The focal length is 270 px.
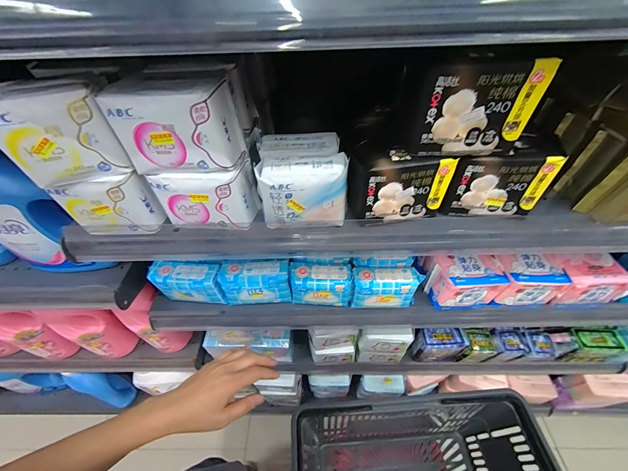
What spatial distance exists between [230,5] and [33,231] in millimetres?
471

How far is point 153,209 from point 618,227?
597 millimetres

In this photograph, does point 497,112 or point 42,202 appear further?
point 42,202

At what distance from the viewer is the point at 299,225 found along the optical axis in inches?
13.70

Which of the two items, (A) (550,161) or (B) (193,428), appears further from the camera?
(B) (193,428)

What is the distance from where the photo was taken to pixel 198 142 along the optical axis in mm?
268

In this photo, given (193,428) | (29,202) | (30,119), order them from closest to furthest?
(30,119), (193,428), (29,202)

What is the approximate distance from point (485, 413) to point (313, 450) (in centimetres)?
40.9

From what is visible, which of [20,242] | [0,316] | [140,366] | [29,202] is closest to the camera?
[29,202]

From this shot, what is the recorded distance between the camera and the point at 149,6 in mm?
176

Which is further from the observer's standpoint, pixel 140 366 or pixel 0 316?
pixel 140 366

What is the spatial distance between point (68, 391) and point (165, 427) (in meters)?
1.183

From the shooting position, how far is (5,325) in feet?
2.029

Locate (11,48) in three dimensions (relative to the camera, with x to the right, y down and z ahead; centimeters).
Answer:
(-21.5, -13.3, 19.0)

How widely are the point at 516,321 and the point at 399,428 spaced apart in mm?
370

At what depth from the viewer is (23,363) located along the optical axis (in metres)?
0.754

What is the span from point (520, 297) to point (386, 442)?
1.628 ft

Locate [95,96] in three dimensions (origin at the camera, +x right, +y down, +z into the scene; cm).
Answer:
(-20.1, -12.8, 24.5)

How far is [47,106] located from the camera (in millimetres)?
242

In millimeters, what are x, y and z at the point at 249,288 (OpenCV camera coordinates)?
(-119, 98, 488)

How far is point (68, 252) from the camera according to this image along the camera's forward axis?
365 mm

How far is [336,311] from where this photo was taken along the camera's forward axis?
1.716 ft

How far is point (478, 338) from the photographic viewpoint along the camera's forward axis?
2.291 feet
